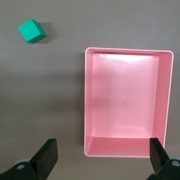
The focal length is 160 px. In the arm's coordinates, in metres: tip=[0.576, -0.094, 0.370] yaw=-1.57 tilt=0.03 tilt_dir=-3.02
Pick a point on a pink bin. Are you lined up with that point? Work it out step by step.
Pink bin: pixel (90, 106)
Where the gripper would land: (109, 84)
Offset right in the picture ≈ -0.063 m
Offset up in the picture ≈ -0.066 m
Picture right, in the arm's axes = (cos(yaw), sin(yaw)) = (cos(-1.57), sin(-1.57)) = (0.001, -1.000)
Picture up, in the arm's axes = (-sin(yaw), cos(yaw)) = (1.000, 0.001)
Move = offset right × picture right + offset up × picture up = -0.063 × (0.001, -1.000) + (-0.066) × (1.000, 0.001) = (-0.066, 0.063) m
New position = tip + move = (0.576, -0.094) + (-0.066, 0.063) = (0.510, -0.031) m
Distance to move = √((-0.066)² + 0.063²) = 0.091 m
Lined up (within 0.02 m)? 0.091 ≥ 0.02, so no
